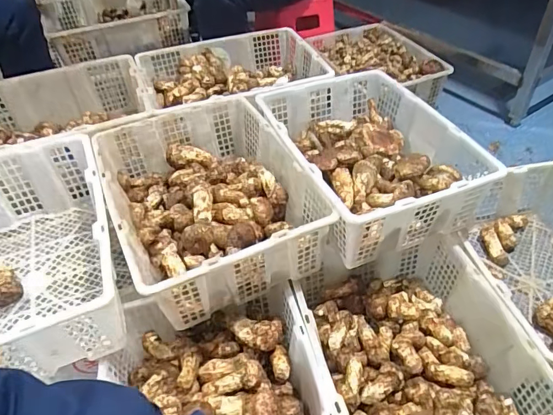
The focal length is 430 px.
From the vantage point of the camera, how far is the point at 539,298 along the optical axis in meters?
0.92

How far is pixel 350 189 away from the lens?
84.4 cm

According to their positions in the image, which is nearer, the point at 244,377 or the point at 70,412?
the point at 70,412

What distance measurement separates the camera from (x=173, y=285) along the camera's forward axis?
2.145ft

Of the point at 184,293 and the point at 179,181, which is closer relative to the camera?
the point at 184,293

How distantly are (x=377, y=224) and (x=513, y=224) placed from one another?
0.50 m

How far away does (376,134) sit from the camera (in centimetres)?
94.2

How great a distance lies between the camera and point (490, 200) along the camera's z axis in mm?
1059

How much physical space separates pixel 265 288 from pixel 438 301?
1.265ft

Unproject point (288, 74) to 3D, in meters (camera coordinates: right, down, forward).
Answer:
(0.035, -0.379, 1.236)

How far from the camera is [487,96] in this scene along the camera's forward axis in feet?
4.87

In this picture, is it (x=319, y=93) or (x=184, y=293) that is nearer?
(x=184, y=293)

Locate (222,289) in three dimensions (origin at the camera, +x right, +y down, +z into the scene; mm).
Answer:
(-92, 141, 752)

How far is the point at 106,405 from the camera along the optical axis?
318 mm

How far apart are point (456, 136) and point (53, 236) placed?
2.855ft

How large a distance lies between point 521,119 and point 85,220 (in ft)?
4.53

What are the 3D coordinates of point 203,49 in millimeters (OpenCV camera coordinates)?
(-200, -435, 1214)

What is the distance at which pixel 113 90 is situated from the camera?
116.8cm

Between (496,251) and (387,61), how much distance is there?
800 millimetres

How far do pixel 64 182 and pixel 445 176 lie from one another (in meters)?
0.81

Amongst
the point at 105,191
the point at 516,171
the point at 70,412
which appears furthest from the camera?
the point at 516,171

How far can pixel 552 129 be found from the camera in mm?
1415

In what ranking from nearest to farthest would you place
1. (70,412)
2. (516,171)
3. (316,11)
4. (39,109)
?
(70,412) → (516,171) → (39,109) → (316,11)
